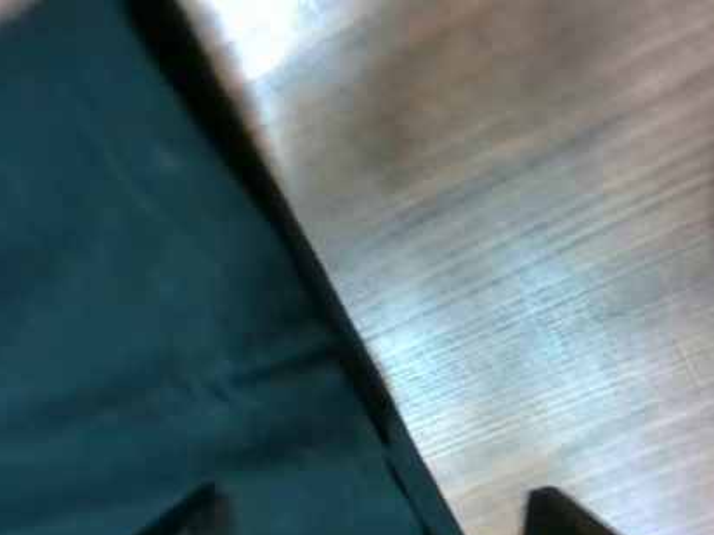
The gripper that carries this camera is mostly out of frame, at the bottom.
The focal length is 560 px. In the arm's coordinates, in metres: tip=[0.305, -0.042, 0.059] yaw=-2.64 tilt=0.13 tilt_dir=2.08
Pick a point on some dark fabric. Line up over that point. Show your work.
Dark fabric: at (87, 366)
Spot straight below the gripper: (377, 309)
Gap right in the picture ≈ -0.084 m
Gap up in the picture ≈ -0.020 m
Picture right, in the arm's axes = (cos(yaw), sin(yaw)) = (cos(-2.64), sin(-2.64)) = (-0.877, -0.481)
Picture up, in the arm's axes = (-sin(yaw), cos(yaw)) = (0.481, -0.877)
Move = gap right × picture right + gap up × picture up = -0.084 × (-0.877, -0.481) + (-0.020) × (0.481, -0.877) = (0.064, 0.058) m
Target = tip + move = (0.305, -0.042) + (0.064, 0.058) = (0.369, 0.016) m
Distance to move = √(0.064² + 0.058²) = 0.086 m
Lined up to begin with (within 0.02 m)? 0.086 ≥ 0.02, so no
